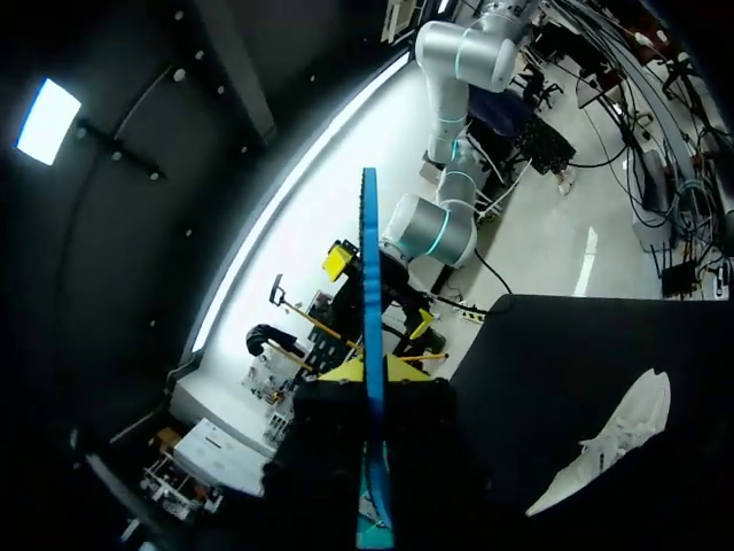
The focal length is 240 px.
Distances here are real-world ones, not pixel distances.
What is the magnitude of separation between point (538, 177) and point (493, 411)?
108.19 inches

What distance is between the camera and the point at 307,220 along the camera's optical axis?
10.299ft

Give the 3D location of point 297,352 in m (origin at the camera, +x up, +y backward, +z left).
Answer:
(-0.932, -2.515, 0.843)

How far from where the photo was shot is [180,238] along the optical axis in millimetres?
2496

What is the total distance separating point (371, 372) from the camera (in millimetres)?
80

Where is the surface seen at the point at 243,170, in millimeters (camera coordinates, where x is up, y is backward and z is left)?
(1417, -2881, 1836)

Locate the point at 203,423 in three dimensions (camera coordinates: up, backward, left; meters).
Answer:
(-2.114, -2.208, 2.337)

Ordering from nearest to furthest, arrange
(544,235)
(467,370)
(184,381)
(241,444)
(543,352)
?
(543,352), (467,370), (544,235), (241,444), (184,381)

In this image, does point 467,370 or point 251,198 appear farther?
point 251,198

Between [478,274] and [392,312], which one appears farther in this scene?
[392,312]

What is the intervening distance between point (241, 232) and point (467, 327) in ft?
9.285

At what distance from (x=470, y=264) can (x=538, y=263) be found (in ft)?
4.143

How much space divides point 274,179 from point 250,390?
10.245 feet

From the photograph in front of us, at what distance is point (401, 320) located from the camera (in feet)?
10.640

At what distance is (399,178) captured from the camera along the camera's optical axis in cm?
322.1

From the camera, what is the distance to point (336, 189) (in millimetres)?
3172

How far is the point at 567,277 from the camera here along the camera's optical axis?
3.989 feet

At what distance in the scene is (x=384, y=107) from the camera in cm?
325.7

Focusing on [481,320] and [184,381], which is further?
[184,381]

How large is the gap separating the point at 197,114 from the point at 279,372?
3.458 metres

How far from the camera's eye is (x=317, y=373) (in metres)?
2.536

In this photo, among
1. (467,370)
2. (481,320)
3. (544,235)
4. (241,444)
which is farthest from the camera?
(241,444)

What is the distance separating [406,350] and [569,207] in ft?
8.377
